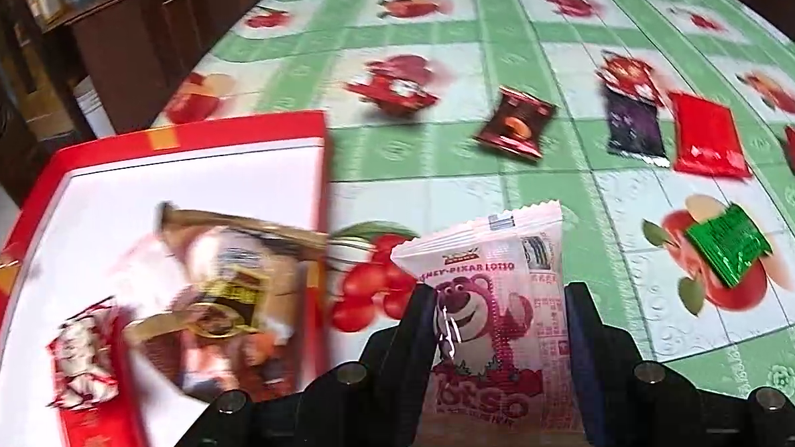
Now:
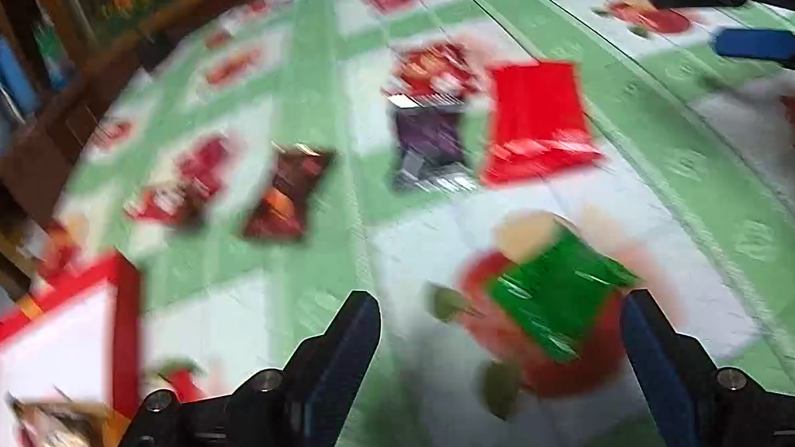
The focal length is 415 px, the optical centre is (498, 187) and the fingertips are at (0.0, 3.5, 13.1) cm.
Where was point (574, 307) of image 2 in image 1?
[741, 256]
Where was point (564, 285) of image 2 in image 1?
[737, 241]
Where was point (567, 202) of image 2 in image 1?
[727, 197]
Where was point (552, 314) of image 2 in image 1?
[729, 258]
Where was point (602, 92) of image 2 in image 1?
[745, 137]
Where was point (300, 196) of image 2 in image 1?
[535, 130]
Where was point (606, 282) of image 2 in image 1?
[760, 248]
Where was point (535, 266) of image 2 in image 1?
[720, 224]
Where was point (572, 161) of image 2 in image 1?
[731, 173]
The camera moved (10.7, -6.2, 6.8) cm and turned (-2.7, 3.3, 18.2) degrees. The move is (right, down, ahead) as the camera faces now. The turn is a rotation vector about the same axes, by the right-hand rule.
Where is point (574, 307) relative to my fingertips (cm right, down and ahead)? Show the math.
Same point in image 1: (741, 256)
Lens distortion: significant, but it mostly cancels in the depth
Without the rotation = (741, 256) rotated by (2.7, -3.3, -18.2) degrees = (716, 162)
Shift in y = 162 − 307 = -145 px
Pixels from centre = 162 − 187 = -25 px
Depth = (focal length × move down − pixels from centre × move ahead) / shift = (415 × (-6.2) − (-25) × 6.8) / (-145) = (-2573 − (-170)) / (-145) = -2403 / (-145) = 16.6 cm
Right of the camera ≈ 3.2 cm
Down from the camera ≈ 5.0 cm
Offset = (right, down, depth) − fingertips = (3.2, 5.0, 16.6) − (0.0, 3.5, 13.1) = (3.2, 1.5, 3.5) cm
Between the fingers? no
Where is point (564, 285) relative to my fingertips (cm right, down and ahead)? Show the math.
Same point in image 1: (737, 241)
Lens distortion: too large to triangulate
Depth ≈ 16.3 cm
Right of the camera = (x − centre x) × depth / focal length = (564 − 498) × 16.3 / 415 = 2.6 cm
Down from the camera = (y − centre y) × depth / focal length = (285 − 187) × 16.3 / 415 = 3.8 cm
Offset = (right, down, depth) − fingertips = (2.6, 3.8, 16.3) − (0.0, 3.5, 13.1) = (2.6, 0.3, 3.2) cm
Between the fingers? no
